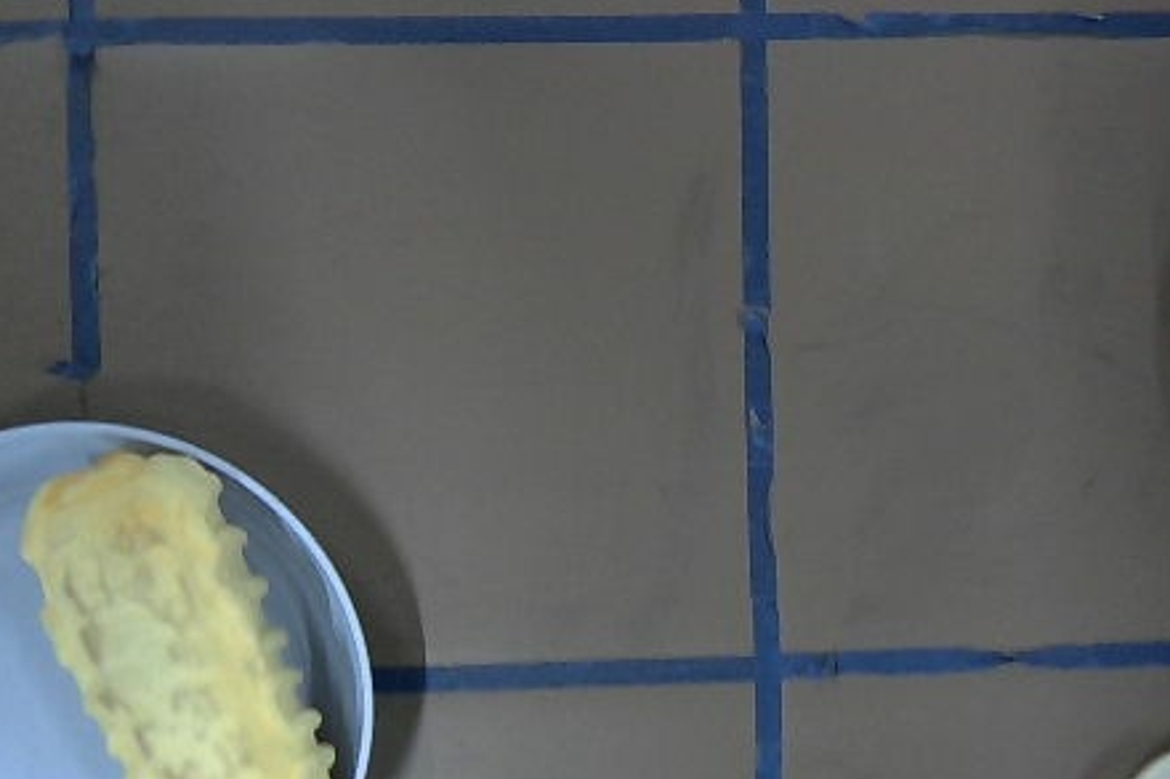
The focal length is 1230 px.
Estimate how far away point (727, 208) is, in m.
0.456
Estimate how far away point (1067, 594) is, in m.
0.467
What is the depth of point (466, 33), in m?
0.450
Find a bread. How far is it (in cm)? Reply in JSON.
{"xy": [158, 626], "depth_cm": 40.4}
